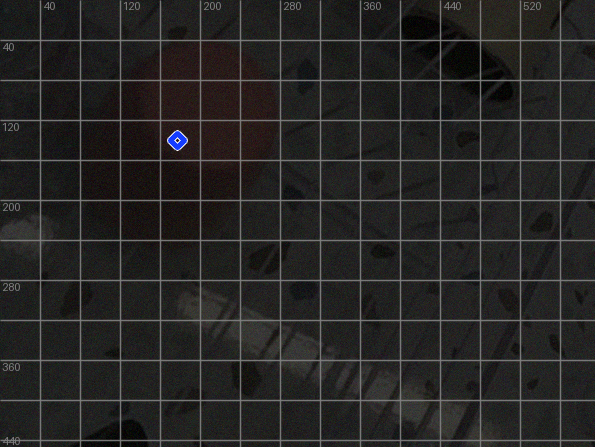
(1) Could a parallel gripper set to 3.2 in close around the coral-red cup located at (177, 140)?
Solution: Yes
